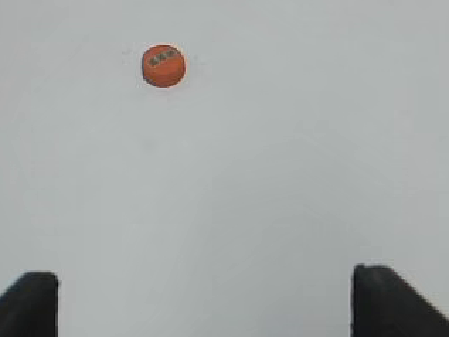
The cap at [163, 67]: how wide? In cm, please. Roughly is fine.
3 centimeters
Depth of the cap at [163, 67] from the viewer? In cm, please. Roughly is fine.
46 centimeters
